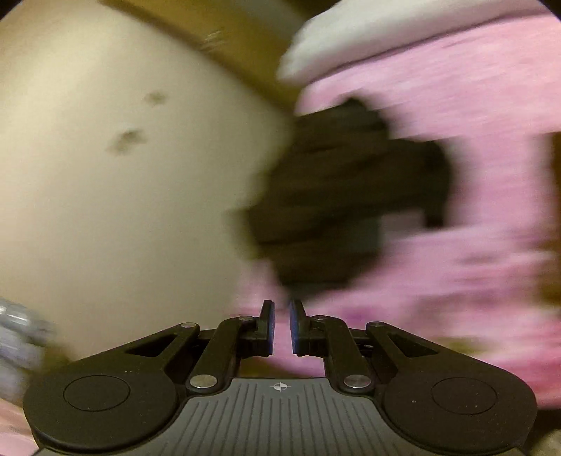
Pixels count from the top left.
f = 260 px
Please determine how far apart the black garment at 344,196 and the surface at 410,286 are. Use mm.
180 millimeters.
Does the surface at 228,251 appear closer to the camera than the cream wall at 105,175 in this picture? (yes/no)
No.
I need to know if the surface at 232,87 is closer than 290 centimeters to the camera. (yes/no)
Yes.
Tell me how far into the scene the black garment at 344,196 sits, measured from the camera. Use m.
0.421 meters.
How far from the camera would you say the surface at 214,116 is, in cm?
139.9 centimeters.
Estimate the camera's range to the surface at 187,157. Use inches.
51.2 inches.
